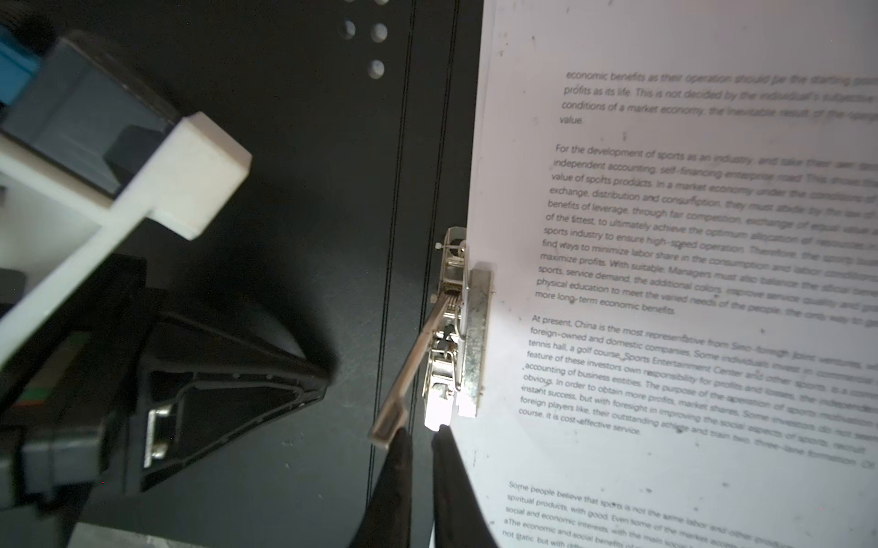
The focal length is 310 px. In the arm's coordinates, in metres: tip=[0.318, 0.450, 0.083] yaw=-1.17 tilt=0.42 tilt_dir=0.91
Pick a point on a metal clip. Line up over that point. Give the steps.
Metal clip: at (467, 341)
Spot straight below the gripper: (442, 364)
Gap right in the picture ≈ 0.012 m
Gap up in the picture ≈ 0.012 m
Picture right, in the arm's axes = (cos(yaw), sin(yaw)) = (cos(-1.17), sin(-1.17)) = (0.390, -0.921)
Picture up, in the arm's axes = (-sin(yaw), cos(yaw)) = (0.921, 0.390)
Move = gap right × picture right + gap up × picture up = 0.012 × (0.390, -0.921) + 0.012 × (0.921, 0.390) = (0.016, -0.006) m
Goal = tip + move = (0.318, 0.450) + (0.016, -0.006) = (0.334, 0.444) m
Length of the move = √(0.016² + (-0.006)²) = 0.017 m
Already lined up (within 0.02 m)? 0.017 < 0.02, so yes
